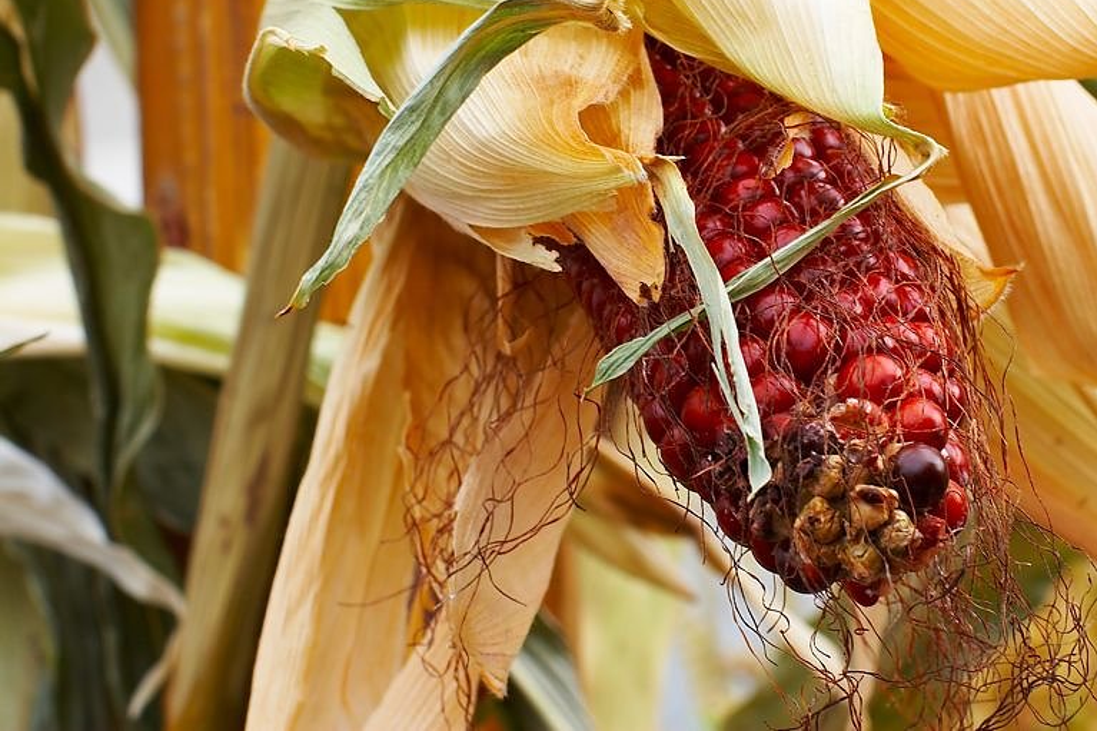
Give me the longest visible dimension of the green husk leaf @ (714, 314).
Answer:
0.042m
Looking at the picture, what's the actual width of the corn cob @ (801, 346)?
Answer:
0.044m
